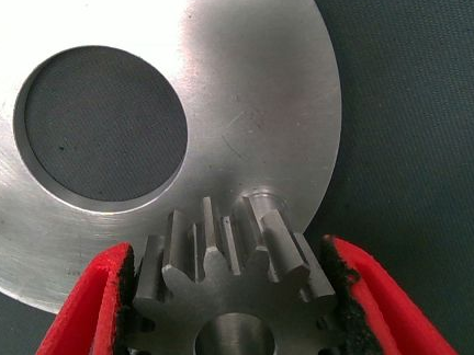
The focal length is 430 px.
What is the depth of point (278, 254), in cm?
9.0
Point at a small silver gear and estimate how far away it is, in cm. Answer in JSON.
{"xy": [236, 296], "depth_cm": 8.1}
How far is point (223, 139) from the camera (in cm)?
12.1
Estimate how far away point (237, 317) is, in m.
0.09
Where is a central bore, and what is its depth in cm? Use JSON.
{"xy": [234, 348], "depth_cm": 8.8}
